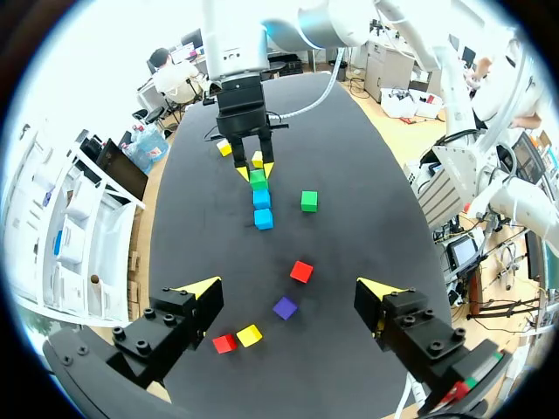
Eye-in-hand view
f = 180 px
Which has the larger depth value, the point at (139, 209) or the point at (298, 81)?
Answer:
point at (139, 209)
Is the point at (330, 182) nearer to the point the photo was taken from than the point at (275, 294)?
Answer:
no
Does the point at (300, 231) fall at a range of less than 20 cm from the camera?
Answer:
no
Which lies at a shorter distance from the camera: the point at (174, 219) or the point at (251, 108)?
Answer:
point at (251, 108)
